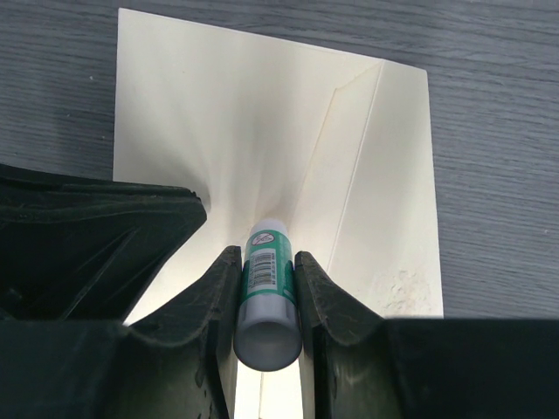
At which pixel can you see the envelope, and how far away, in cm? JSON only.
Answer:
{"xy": [217, 113], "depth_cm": 16.5}

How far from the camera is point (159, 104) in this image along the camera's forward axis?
165 millimetres

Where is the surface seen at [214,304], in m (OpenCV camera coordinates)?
(-0.016, 0.023, 0.090)

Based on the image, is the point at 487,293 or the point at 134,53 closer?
the point at 134,53

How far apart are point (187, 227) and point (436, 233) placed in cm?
11.4

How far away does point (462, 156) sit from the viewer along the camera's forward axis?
0.535ft

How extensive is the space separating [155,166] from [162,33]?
0.06m

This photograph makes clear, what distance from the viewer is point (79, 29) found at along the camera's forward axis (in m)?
0.16

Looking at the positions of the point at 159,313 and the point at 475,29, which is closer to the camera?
the point at 159,313

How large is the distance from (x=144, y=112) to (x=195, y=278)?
8.5 cm

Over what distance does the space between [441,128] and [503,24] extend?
0.04m

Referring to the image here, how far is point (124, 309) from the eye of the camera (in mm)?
146

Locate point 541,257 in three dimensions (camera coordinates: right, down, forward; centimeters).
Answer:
(12.2, 2.2, 17.6)

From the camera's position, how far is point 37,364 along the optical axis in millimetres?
31

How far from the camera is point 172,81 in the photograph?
6.37 inches

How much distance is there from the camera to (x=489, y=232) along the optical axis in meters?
0.17

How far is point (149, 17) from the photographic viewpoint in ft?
0.51

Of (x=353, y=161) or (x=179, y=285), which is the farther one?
(x=179, y=285)
